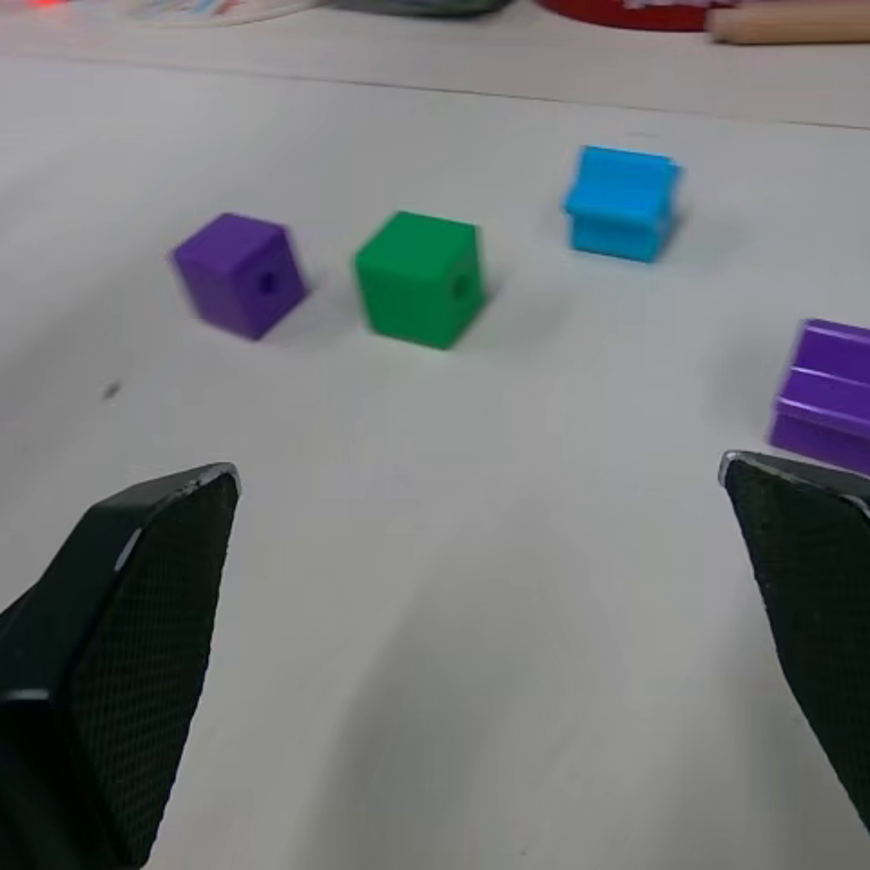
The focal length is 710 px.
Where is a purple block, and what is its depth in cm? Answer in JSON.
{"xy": [238, 263], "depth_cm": 21.0}
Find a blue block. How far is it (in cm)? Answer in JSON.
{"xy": [620, 203], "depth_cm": 21.1}
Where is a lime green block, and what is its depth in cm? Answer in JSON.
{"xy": [419, 270], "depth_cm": 19.3}
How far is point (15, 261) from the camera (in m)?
0.292
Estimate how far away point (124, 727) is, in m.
0.065
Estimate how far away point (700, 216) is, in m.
0.235
